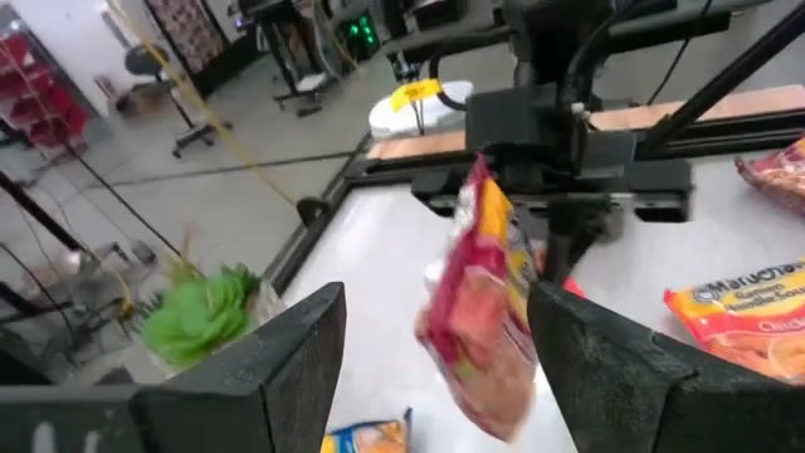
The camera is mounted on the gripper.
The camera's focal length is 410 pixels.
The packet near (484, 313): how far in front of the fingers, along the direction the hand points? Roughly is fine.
6 cm.
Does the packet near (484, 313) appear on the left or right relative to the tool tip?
Right.
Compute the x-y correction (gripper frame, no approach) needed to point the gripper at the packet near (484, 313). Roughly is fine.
2 cm to the right and 4 cm down.
